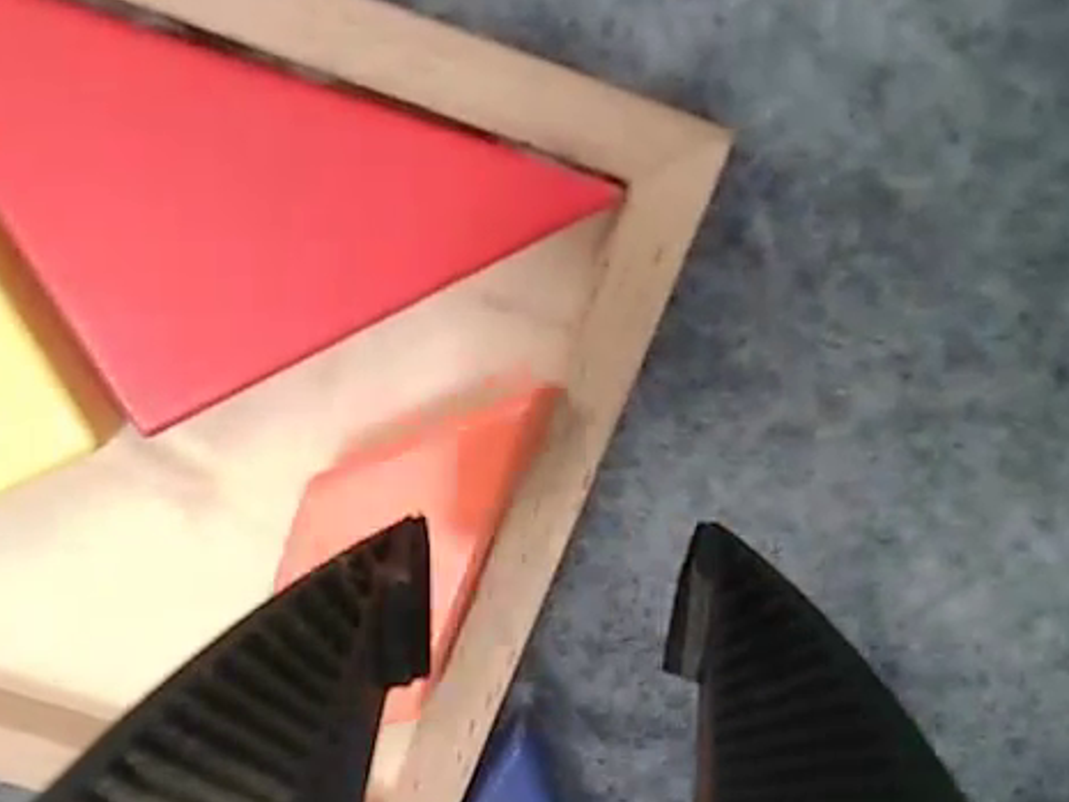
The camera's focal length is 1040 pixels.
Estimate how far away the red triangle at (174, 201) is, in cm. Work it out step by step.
Actual size ~ 4.5 cm
Edges: (113, 397), (222, 53)
Size in the image = sqrt((222 - 113)**2 + (397 - 53)**2) = 361 px
Distance from the camera = focal length * actual size / size in the image = 1040 * 4.5 / 361 = 13.0 cm
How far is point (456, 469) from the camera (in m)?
0.135
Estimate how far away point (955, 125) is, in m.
0.128
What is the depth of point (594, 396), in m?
0.131
